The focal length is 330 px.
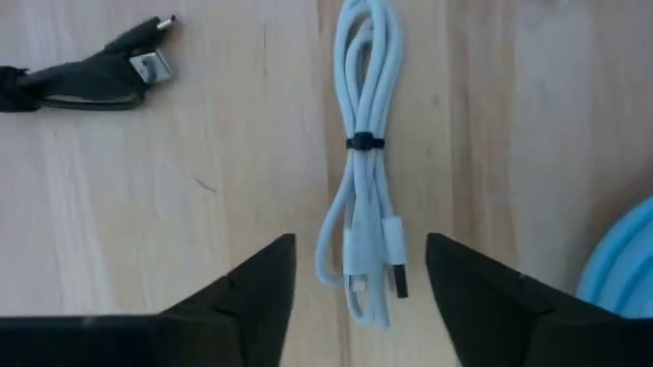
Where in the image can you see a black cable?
[97, 70]

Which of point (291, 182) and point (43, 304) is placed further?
point (43, 304)

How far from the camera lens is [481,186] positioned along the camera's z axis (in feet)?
0.40

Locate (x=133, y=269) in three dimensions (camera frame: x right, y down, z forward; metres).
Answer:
(-0.093, 0.039, 0.155)

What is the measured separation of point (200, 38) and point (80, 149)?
0.261 feet

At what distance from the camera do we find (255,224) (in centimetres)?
14.0

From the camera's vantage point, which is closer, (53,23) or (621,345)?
(621,345)

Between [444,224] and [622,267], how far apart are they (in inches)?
2.15

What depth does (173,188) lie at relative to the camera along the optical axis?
14.6 cm

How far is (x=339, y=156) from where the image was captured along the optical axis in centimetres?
13.0

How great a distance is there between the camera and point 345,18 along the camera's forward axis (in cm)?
12.3

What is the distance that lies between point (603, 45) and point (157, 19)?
0.543ft

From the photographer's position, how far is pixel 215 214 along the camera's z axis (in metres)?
0.14

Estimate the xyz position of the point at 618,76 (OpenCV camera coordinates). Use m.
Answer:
(0.096, -0.036, 0.108)

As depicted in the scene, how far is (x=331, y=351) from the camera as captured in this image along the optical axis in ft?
0.46

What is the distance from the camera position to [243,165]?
0.14 meters

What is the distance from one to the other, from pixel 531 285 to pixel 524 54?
84 mm

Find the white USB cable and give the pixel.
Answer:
[363, 174]

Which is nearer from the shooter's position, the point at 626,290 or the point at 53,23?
the point at 626,290
